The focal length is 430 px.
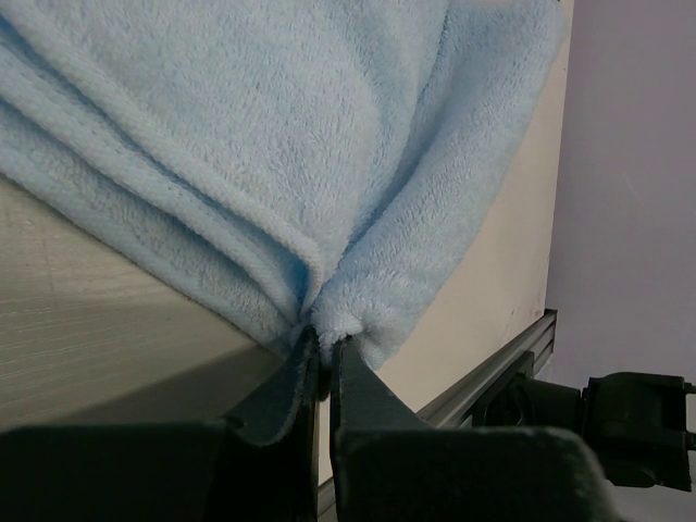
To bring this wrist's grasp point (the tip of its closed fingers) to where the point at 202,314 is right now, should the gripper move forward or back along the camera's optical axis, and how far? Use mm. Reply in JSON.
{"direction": "back", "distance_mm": 31}

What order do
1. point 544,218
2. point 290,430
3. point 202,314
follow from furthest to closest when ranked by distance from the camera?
point 544,218 > point 202,314 > point 290,430

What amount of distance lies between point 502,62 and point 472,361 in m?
0.241

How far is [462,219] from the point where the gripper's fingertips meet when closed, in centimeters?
6.1

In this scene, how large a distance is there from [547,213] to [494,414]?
30.3 centimetres

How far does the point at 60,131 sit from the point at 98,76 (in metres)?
0.013

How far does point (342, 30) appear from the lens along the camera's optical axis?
131 millimetres

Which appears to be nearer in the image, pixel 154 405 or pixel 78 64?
pixel 78 64

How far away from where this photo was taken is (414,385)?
0.807 ft

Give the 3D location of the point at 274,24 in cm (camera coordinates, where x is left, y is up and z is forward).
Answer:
(2.1, 6.3, 11.1)

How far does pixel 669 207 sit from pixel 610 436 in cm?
40.3

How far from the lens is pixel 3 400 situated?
0.082m

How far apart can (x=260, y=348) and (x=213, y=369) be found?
0.017 metres

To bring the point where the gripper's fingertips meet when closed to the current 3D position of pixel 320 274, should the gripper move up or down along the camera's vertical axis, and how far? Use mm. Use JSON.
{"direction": "up", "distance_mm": 21}

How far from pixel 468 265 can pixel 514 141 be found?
0.161m

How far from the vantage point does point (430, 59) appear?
16.3cm

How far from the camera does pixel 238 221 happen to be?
0.109 metres

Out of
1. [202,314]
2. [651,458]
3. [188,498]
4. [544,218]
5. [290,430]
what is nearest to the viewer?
[188,498]

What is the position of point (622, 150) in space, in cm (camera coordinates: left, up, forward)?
(-38.4, 16.4, 60.2)

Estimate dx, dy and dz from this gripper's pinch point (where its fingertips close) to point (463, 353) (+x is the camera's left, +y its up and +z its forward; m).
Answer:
(-0.089, -0.042, 0.168)

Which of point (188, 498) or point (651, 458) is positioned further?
point (651, 458)

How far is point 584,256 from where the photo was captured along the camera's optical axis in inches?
25.27

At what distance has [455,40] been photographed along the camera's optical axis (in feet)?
0.537

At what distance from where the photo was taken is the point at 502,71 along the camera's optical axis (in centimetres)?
15.2

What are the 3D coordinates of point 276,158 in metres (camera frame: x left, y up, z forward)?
(0.021, 0.029, 0.115)

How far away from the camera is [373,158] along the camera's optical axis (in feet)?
0.491
